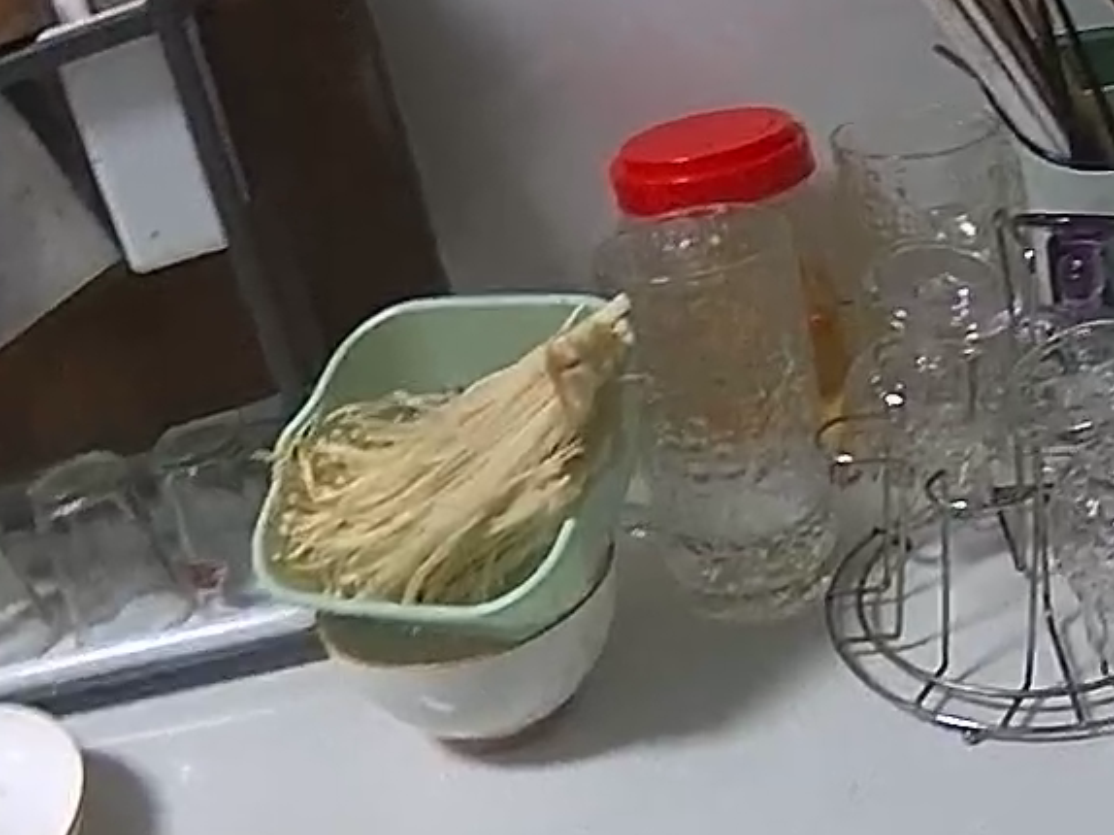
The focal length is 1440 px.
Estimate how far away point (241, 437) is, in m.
0.656
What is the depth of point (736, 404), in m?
0.534
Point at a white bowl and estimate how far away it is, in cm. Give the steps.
Location: (449, 684)
Opposite edges: (360, 688), (604, 644)
Apparent span = √((604 - 360)² + (688 - 644)²) = 248 px
Real span ≈ 8.9 cm
Distance from the camera = focal length · real span / apparent span = 1440 · 8.9 / 248 = 51.7 cm
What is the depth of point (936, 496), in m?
0.558
